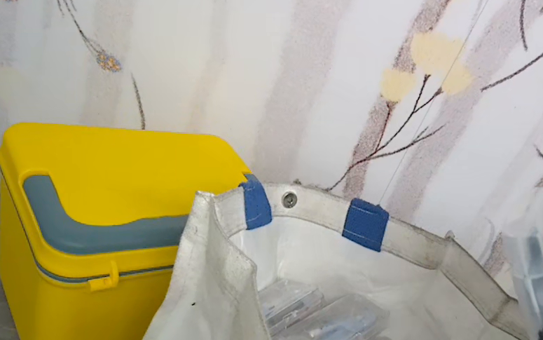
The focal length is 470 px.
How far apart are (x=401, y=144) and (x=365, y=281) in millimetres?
220

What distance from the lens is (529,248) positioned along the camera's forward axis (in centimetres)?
19.5

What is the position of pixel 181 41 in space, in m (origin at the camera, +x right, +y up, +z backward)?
(-0.089, 0.120, -0.528)

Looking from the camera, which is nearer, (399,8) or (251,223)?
(251,223)

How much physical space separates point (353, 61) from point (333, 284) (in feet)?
0.790

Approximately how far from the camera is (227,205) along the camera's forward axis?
0.317 metres

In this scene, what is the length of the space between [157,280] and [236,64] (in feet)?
0.842

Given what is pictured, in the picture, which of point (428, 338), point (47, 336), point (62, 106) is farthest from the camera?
point (62, 106)

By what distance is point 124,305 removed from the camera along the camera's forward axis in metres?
0.362

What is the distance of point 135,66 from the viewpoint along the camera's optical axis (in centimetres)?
53.8

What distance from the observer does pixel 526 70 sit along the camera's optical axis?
1.781 ft

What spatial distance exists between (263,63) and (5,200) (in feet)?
0.914

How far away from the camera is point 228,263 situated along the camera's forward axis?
251mm

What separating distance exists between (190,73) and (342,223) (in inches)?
9.36

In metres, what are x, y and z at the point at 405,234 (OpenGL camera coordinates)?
(0.117, -0.053, -0.394)

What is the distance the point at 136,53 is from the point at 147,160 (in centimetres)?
14.9

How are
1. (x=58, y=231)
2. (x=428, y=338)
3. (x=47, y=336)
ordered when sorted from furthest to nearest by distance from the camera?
(x=428, y=338) > (x=47, y=336) > (x=58, y=231)

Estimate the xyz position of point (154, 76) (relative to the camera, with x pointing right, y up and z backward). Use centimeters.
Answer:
(-12.1, 8.9, -54.2)

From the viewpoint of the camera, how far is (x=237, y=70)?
0.541 m

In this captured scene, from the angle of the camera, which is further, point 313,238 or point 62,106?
point 62,106

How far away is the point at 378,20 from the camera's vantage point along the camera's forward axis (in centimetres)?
52.1

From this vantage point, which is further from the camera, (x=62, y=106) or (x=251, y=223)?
(x=62, y=106)

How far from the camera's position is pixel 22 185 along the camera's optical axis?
14.23 inches
